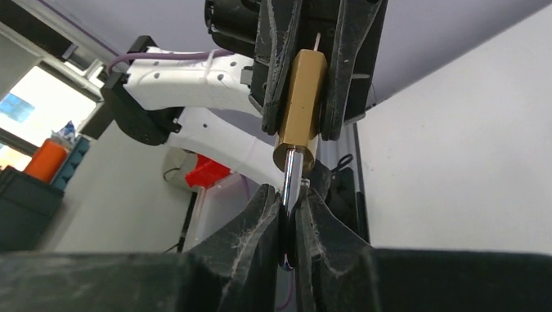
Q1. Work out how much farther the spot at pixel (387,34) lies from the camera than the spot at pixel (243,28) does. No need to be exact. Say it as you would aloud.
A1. thirty-nine centimetres

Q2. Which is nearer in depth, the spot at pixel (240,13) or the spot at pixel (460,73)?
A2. the spot at pixel (240,13)

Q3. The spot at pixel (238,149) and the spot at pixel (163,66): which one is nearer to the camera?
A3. the spot at pixel (163,66)

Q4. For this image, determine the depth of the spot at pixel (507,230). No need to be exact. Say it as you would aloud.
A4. forty-three centimetres

